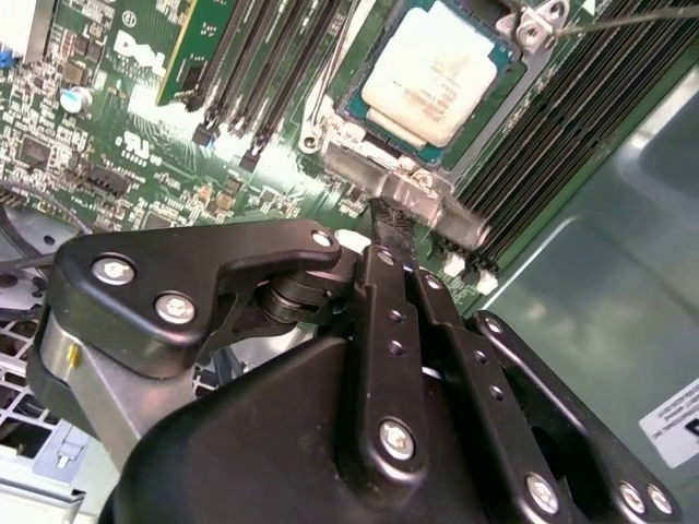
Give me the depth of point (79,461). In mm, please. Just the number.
190

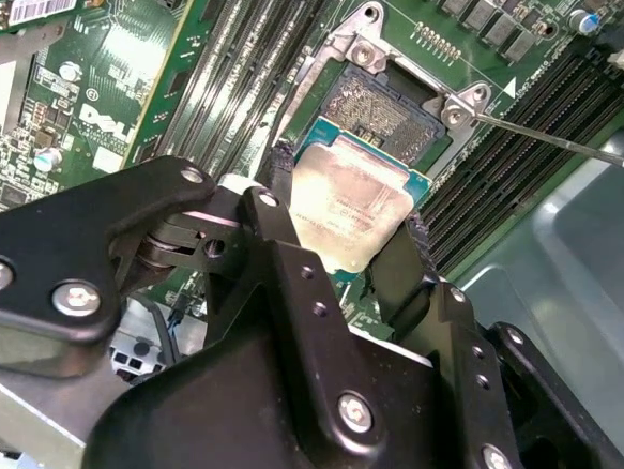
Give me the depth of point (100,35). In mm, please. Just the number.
165

